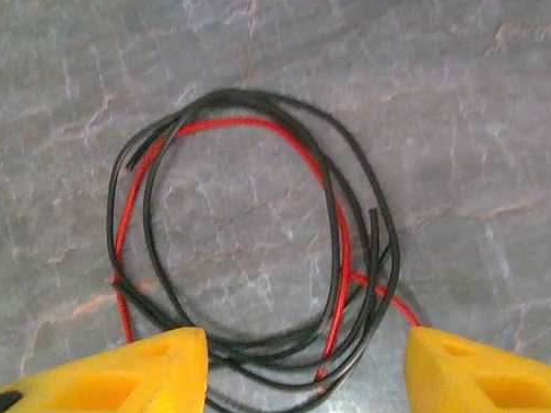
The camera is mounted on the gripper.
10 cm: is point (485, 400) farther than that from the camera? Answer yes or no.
No
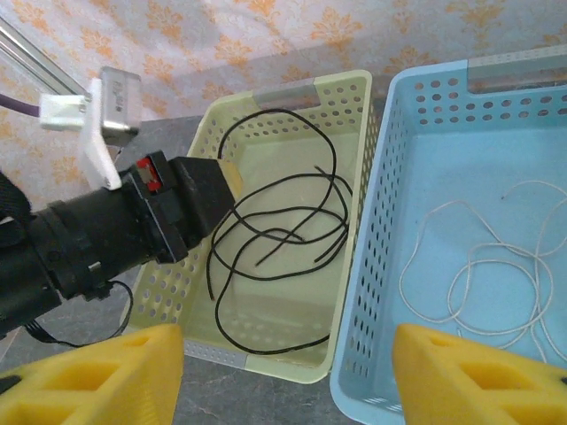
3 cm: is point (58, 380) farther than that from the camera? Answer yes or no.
Yes
